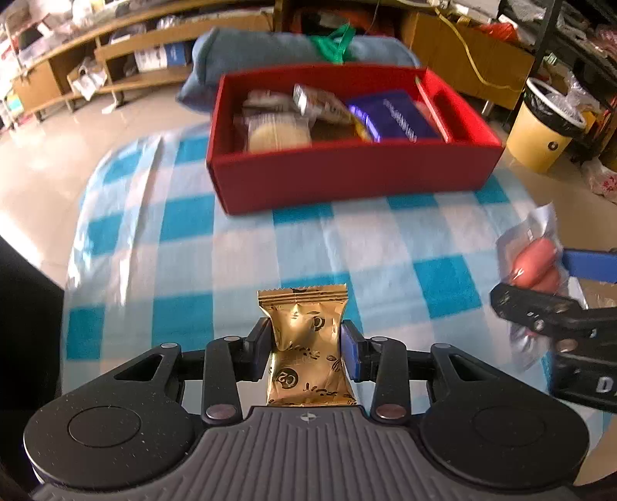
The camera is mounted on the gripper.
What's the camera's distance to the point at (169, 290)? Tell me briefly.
Depth: 0.228 m.
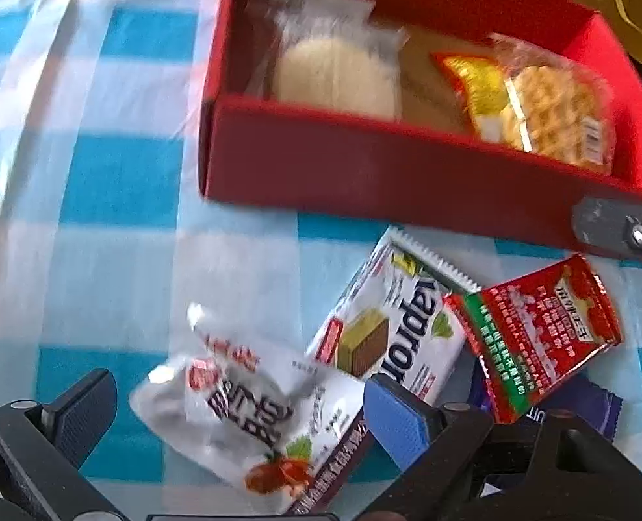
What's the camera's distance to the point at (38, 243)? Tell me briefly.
Depth: 0.193 m.
